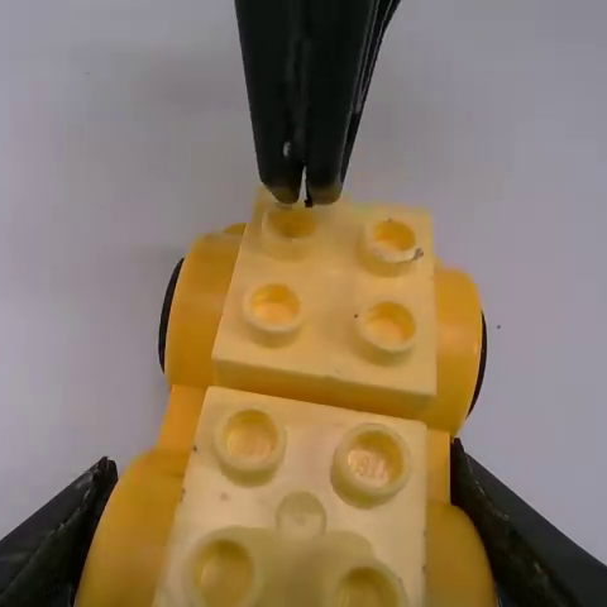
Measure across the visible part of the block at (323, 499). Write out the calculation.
Actual span ≈ 3.2 cm
Edges: (181, 496), (425, 502)
Span in the image = sqrt((425 - 181)^2 + (502 - 496)^2) = 244 px
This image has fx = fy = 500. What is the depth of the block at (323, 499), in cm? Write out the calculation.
Distance from the camera = focal length * actual span / span in the image = 500 * 3.2 / 244 = 6.6 cm
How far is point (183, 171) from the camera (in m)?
0.149
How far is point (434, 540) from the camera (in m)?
0.064
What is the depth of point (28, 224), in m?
0.137
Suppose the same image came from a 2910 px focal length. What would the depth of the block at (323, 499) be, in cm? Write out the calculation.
Distance from the camera = focal length * actual span / span in the image = 2910 * 3.2 / 244 = 38.2 cm
